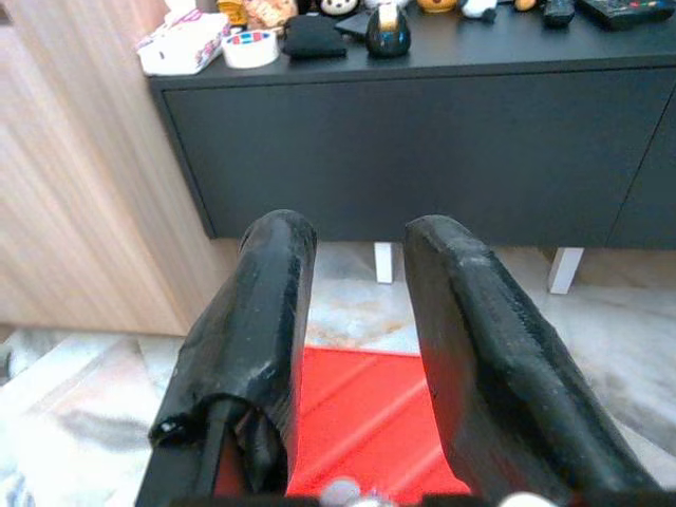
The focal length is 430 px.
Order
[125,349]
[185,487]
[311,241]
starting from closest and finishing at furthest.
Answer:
[185,487], [311,241], [125,349]

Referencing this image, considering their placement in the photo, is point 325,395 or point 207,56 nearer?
point 325,395

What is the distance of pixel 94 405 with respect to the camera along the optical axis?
0.898m

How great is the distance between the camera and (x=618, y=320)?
915mm

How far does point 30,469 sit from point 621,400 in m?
1.120

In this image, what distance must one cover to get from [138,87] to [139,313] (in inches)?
17.20

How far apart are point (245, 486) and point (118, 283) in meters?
0.844

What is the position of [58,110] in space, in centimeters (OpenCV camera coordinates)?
(-36.9, -17.8, 56.6)

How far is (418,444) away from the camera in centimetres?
33.6

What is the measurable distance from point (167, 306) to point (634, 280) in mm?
1028

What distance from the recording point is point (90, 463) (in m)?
0.809

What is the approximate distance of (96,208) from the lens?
0.682 m

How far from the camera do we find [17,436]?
2.834 ft

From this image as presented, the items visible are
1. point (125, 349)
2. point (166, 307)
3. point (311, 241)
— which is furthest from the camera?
point (125, 349)

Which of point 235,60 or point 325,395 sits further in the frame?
point 235,60

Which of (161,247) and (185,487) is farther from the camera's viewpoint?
(161,247)

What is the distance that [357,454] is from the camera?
0.335 meters

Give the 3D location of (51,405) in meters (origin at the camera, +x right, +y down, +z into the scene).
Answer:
(-0.610, 0.340, 0.909)

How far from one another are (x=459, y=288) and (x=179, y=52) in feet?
2.392

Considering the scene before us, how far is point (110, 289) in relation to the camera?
32.60 inches

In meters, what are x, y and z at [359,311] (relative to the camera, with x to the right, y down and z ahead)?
(0.051, 0.156, 1.025)

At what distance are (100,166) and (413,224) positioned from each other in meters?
0.651

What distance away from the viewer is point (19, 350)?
1032mm
